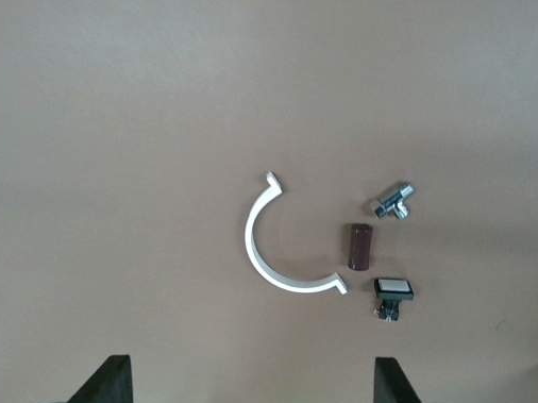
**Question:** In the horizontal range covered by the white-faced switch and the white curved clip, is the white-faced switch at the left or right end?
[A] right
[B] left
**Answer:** [A] right

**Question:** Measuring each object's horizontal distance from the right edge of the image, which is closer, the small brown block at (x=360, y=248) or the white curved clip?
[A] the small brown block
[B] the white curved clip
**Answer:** [A] the small brown block

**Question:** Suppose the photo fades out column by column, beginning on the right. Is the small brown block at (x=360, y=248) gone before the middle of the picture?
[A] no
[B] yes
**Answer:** [B] yes

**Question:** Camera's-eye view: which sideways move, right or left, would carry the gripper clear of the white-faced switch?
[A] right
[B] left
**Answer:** [B] left

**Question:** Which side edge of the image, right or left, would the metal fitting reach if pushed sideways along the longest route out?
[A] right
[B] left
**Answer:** [B] left

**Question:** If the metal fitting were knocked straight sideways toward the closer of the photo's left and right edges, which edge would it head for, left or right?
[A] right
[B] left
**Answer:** [A] right

